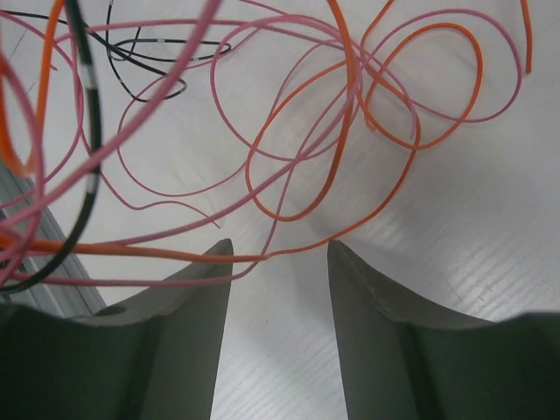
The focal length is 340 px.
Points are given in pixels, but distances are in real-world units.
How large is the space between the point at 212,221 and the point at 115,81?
0.127m

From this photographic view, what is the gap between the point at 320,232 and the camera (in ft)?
0.581

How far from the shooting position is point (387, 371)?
0.068 metres

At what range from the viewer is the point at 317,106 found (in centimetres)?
18.2

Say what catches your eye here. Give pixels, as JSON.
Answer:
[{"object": "orange strand", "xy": [297, 251]}]

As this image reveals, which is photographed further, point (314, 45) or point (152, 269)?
point (152, 269)

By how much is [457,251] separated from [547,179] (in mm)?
47

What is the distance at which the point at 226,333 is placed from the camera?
19.4 cm

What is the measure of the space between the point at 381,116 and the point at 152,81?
14.9cm

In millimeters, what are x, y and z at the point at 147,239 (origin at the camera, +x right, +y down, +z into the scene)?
(-85, 17, 213)

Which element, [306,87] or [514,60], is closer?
[514,60]

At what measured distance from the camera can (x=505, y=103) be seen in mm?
150

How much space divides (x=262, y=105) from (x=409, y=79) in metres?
0.078

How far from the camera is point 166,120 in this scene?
21.7 cm

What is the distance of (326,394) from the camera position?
0.171m

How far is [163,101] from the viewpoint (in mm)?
219

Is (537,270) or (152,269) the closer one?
(537,270)

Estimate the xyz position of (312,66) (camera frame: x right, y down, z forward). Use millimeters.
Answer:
(16, -78, 183)
